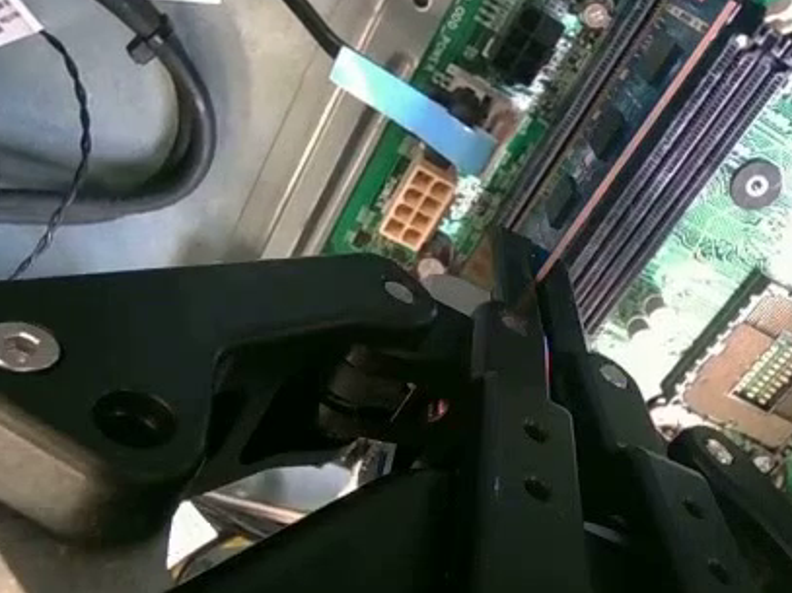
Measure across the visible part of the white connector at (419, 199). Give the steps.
Actual size: about 1.1 cm
Edge pixels: (398, 189), (445, 213)
Apparent size = sqrt((445 - 398)^2 + (213 - 189)^2) = 53 px
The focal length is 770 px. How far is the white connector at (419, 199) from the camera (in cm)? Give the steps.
Depth = focal length * actual size / apparent size = 770 * 1.1 / 53 = 16.0 cm
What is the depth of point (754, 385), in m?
0.20
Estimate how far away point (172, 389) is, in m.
0.07
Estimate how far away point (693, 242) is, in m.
0.18
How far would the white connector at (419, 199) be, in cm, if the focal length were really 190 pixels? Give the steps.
Depth = focal length * actual size / apparent size = 190 * 1.1 / 53 = 3.9 cm
